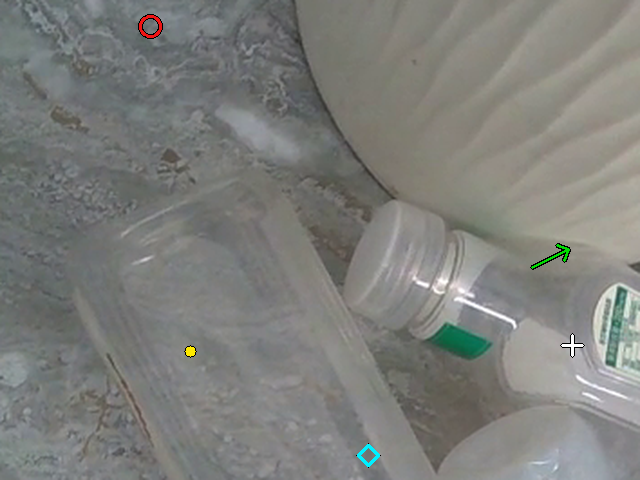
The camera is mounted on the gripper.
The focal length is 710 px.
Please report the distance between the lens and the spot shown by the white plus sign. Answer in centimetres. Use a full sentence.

The image puts the spot shown by the white plus sign at a depth of 22.1cm.

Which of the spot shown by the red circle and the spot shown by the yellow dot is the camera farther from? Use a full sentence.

Between the spot shown by the red circle and the spot shown by the yellow dot, the one lying at greater depth is the spot shown by the red circle.

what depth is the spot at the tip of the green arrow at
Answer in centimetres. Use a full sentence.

The estimated depth of the spot at the tip of the green arrow from the camera is 23.2cm.

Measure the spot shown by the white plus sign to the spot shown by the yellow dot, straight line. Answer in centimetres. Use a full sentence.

The direct distance between the spot shown by the white plus sign and the spot shown by the yellow dot works out to 12.1cm.

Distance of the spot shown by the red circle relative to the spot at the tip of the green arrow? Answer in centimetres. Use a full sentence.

The segment joining the spot at the tip of the green arrow and the spot shown by the red circle has a length of 16.6cm.

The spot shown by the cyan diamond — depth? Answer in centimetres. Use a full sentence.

Relative to the camera, the spot shown by the cyan diamond sits at a depth of 18.5cm.

